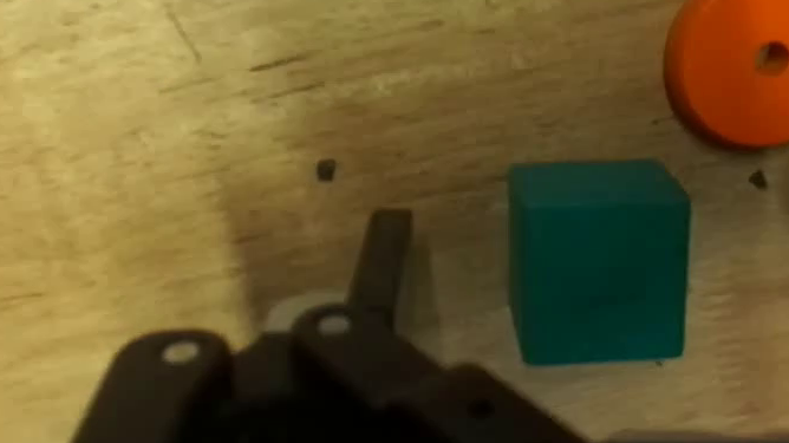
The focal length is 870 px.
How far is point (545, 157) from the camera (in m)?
0.18
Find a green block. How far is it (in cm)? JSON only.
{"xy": [599, 215], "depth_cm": 15.6}
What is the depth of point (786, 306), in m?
0.20
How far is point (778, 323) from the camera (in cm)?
19.6
